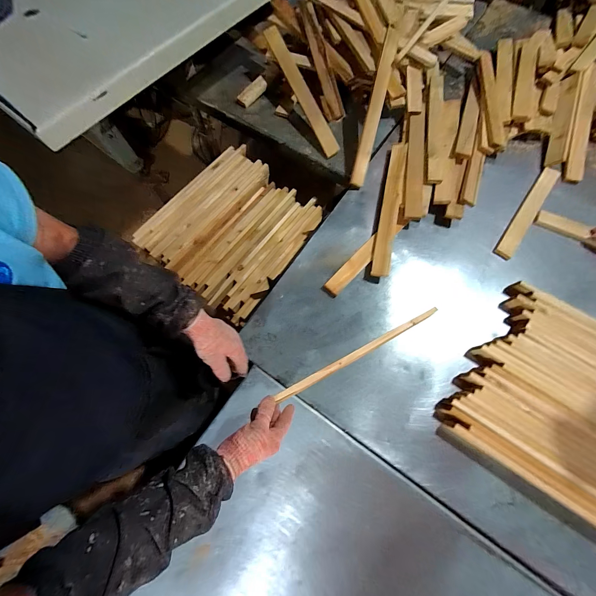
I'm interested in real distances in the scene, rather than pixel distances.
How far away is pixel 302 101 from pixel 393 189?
18.73 inches

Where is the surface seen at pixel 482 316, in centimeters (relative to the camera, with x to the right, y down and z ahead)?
(52.1, 5.4, 71.5)

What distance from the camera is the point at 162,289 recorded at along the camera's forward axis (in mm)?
425

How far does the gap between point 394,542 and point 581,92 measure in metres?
1.532

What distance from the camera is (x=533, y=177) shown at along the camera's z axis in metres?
0.841

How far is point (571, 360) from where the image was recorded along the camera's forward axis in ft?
2.043

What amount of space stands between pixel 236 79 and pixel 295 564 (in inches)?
58.38

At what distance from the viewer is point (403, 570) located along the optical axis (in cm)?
53.5

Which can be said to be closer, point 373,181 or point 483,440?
point 483,440

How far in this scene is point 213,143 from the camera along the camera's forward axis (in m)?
1.750

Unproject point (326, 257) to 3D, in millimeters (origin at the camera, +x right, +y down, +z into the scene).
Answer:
(83, -121, 750)

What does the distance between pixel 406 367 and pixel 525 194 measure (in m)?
0.708

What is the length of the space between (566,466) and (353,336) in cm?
52.7

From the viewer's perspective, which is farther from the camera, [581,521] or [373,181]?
[373,181]

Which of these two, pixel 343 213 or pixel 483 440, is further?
pixel 343 213

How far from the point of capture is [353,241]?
764 mm

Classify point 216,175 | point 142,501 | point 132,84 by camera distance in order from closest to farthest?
point 142,501
point 132,84
point 216,175

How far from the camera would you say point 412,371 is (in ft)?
2.157

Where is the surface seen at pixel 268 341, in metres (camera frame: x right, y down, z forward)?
(-0.079, 0.116, 0.678)

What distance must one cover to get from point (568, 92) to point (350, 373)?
4.149ft

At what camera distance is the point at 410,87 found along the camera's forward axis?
98.0 cm

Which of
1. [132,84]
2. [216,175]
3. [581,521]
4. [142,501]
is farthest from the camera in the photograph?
[216,175]

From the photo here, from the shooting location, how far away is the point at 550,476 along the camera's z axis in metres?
0.545
